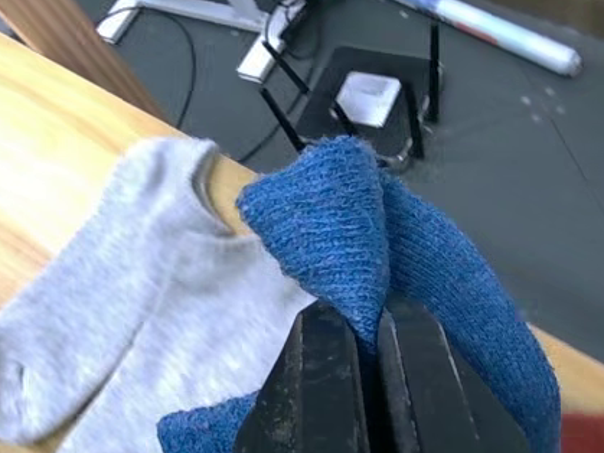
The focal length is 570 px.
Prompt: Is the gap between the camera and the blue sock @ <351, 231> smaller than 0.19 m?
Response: Yep.

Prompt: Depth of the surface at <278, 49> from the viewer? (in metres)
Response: 1.191 m.

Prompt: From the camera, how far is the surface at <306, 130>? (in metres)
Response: 1.062 m.

